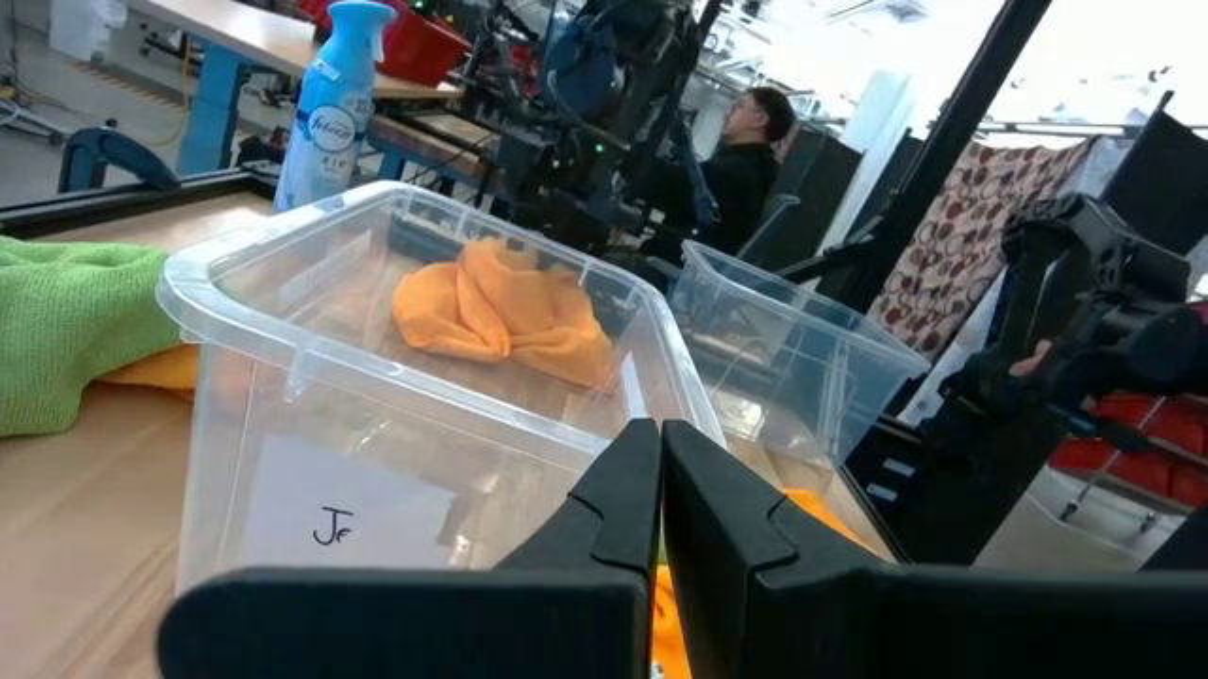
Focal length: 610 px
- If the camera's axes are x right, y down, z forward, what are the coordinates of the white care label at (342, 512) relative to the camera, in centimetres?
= (-9.1, 5.7, 20.8)
